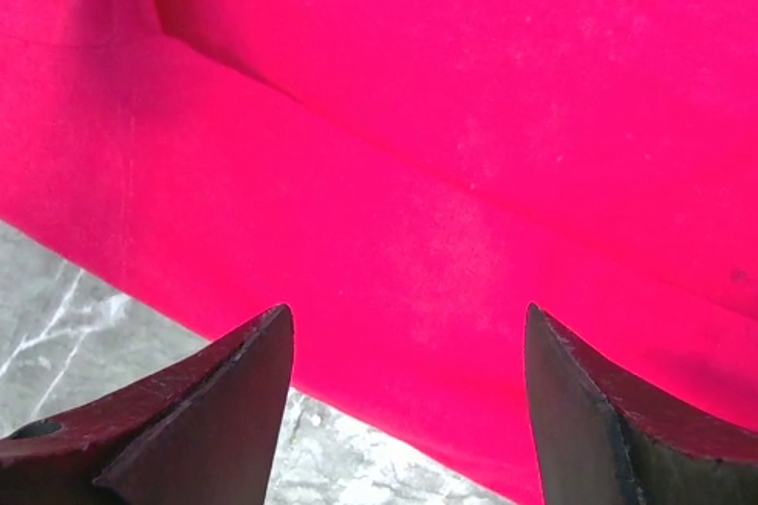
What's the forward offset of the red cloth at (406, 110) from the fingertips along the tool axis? around 13.6 centimetres
